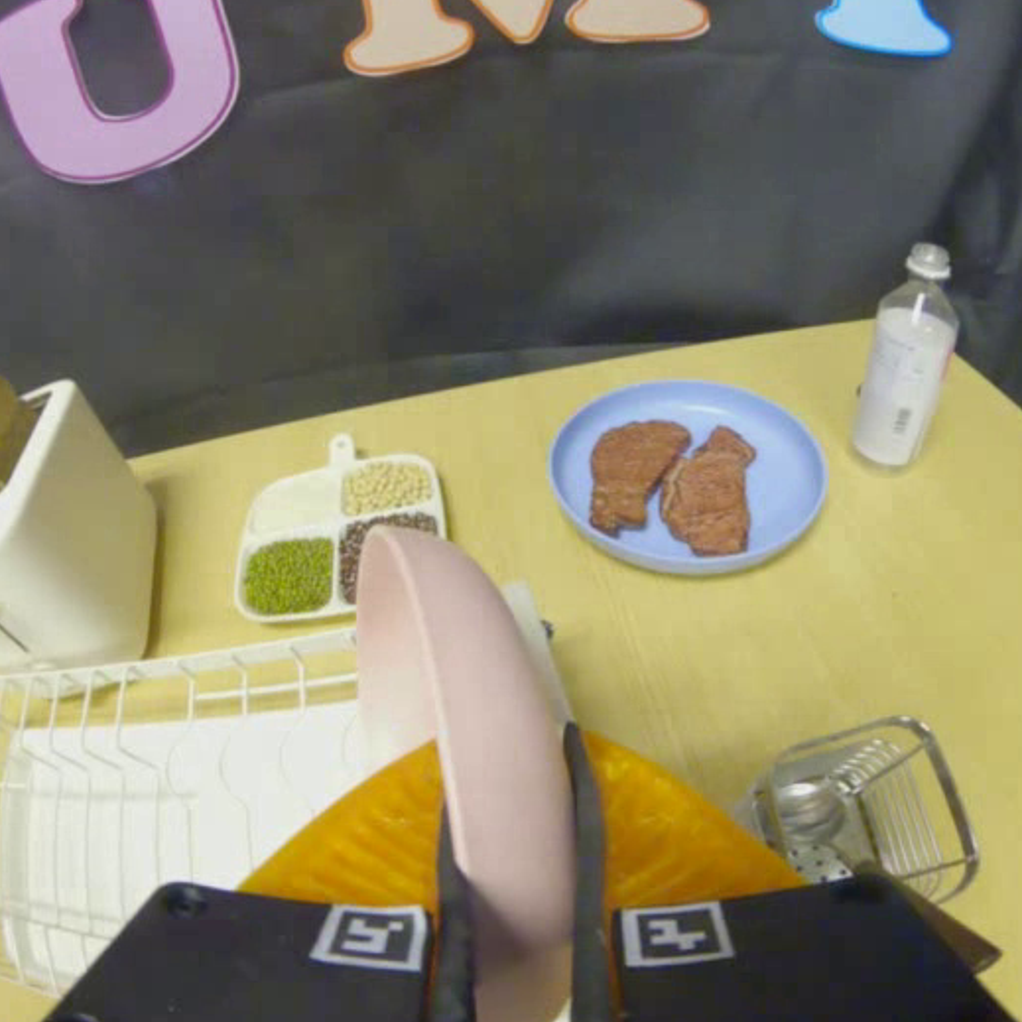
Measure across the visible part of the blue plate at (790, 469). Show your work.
Physical size: about 20.1 cm
Edges: (550, 477), (824, 477)
Apparent size = 824 - 550 = 274 px
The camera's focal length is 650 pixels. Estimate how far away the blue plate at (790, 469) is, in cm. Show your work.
Depth = focal length * physical size / apparent size = 650 * 20.1 / 274 = 47.7 cm
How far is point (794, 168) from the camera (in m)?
0.548
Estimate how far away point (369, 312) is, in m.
0.623
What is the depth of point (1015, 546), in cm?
37.7
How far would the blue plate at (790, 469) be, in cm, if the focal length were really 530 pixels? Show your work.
Depth = focal length * physical size / apparent size = 530 * 20.1 / 274 = 38.9 cm
